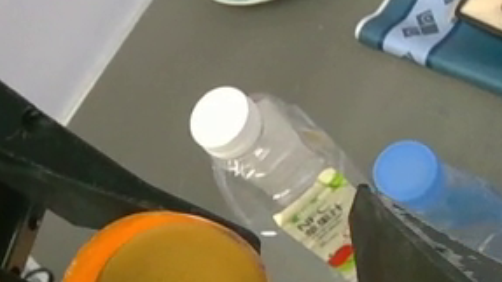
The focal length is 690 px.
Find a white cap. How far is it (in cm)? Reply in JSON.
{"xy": [226, 121], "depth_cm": 39.8}
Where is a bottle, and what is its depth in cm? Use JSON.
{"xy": [446, 198], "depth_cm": 34.0}
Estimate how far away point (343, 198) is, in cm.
44.7
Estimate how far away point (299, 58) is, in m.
0.683
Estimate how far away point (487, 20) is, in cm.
56.7
